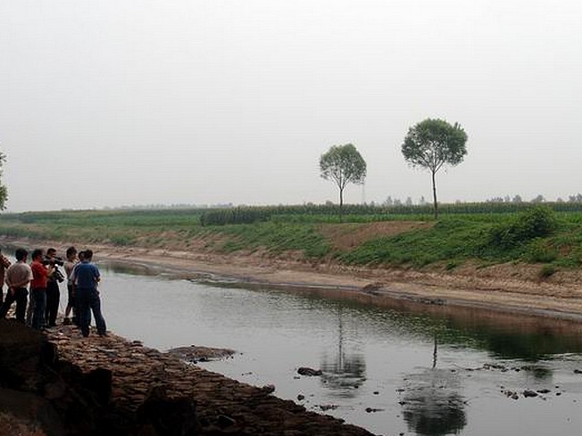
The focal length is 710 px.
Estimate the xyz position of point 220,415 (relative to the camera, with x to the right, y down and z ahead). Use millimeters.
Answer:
(-1278, 3615, 12971)

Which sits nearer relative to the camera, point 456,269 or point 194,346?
point 194,346

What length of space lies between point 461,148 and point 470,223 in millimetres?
10732

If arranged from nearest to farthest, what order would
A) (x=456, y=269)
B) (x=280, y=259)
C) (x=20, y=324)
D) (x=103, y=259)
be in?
(x=20, y=324), (x=456, y=269), (x=280, y=259), (x=103, y=259)

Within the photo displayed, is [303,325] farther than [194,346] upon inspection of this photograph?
Yes

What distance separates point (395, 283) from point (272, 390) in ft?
85.7

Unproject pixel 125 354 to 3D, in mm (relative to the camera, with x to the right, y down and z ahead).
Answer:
(-4412, 3641, 18988)

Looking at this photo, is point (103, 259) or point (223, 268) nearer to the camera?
point (223, 268)

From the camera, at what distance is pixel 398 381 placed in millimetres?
18661

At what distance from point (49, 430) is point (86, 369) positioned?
8.07m

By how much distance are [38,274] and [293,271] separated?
111ft

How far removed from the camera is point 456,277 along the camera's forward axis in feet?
132

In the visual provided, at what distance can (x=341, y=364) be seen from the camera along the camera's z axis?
68.6 ft

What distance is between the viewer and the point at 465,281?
39156mm

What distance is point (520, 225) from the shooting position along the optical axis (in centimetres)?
4292

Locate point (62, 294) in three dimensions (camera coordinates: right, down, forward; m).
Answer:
(-12.53, 4.22, 39.18)

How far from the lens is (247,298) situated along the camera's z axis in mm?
38493

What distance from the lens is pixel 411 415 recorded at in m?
15.3

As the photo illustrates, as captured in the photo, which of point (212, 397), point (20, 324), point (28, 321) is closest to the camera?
point (20, 324)

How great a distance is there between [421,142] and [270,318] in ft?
109

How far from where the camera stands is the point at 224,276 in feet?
175

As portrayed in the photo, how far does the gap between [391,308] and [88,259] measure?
1752 cm

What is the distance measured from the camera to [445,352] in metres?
22.6
